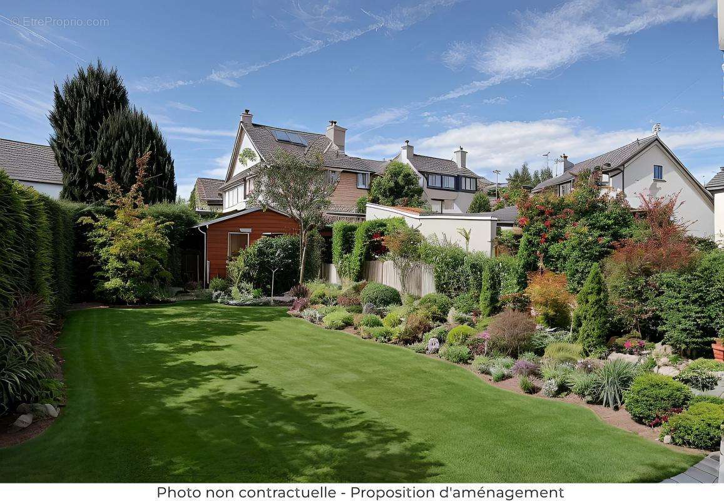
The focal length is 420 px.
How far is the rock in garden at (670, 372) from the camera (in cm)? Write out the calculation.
Endpoints: (658, 368), (679, 373)
Actual size ≈ 37.3 cm
Apparent size = √((679 − 658)² + (373 − 368)²) = 22 px
Distance = focal length × actual size ÷ apparent size = 420 × 37.3 ÷ 22 = 712.1 cm
